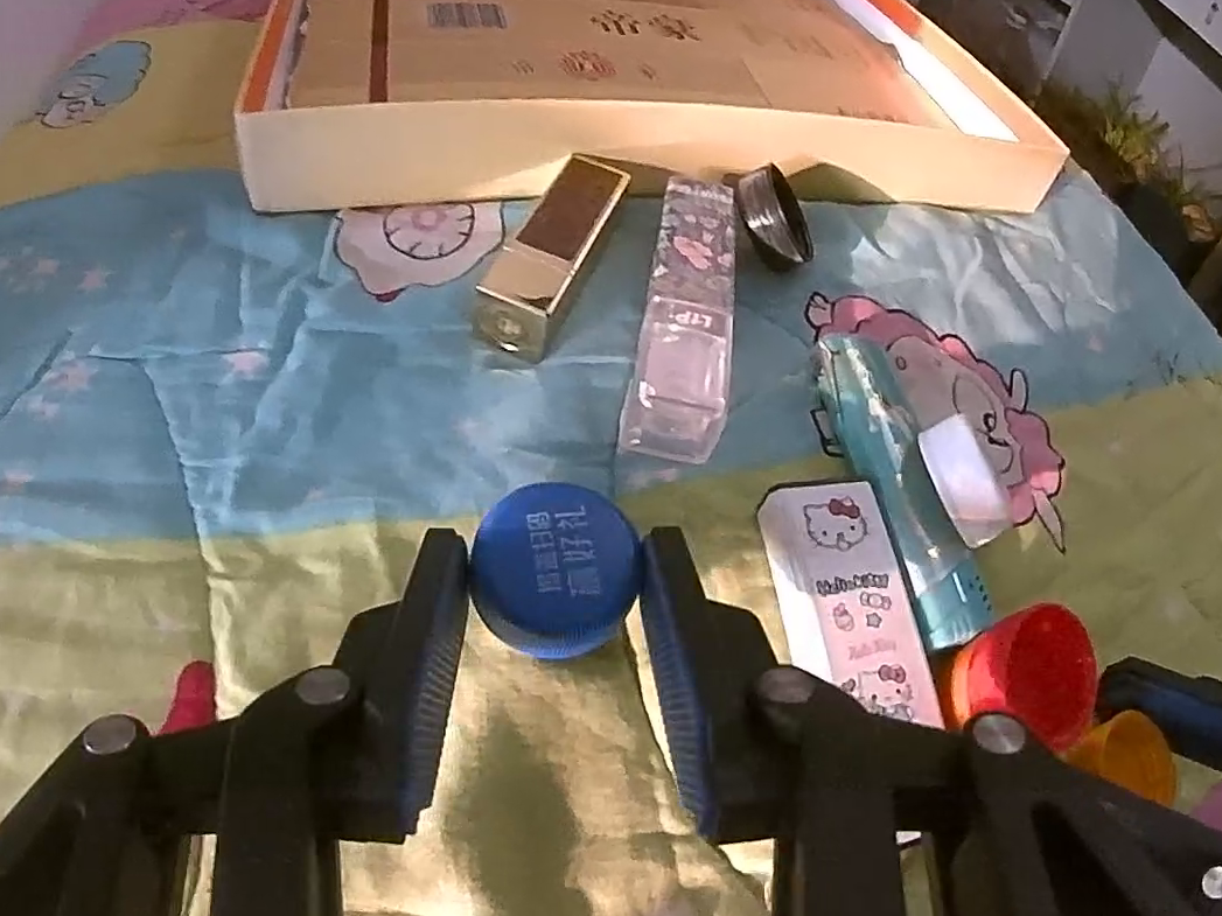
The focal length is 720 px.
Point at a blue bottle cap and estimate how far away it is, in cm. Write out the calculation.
Pixel: (554, 577)
Endpoints: (556, 482), (556, 661)
Span in pixels = 661 - 482 = 179 px
Real span ~ 3.0 cm
Depth = focal length * real span / span in pixels = 720 * 3.0 / 179 = 12.1 cm
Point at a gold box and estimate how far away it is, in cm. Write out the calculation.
Pixel: (554, 256)
Endpoints: (513, 235), (581, 271)
Span in pixels = sqrt((581 - 513)**2 + (271 - 235)**2) = 77 px
Real span ~ 1.9 cm
Depth = focal length * real span / span in pixels = 720 * 1.9 / 77 = 17.8 cm
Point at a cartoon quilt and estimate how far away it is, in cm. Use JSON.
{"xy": [158, 366], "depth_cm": 15.1}
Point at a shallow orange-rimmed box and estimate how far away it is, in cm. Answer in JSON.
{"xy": [636, 156], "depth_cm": 19.8}
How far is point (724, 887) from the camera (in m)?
0.096
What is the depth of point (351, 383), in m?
0.155
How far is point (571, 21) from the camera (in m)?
0.273
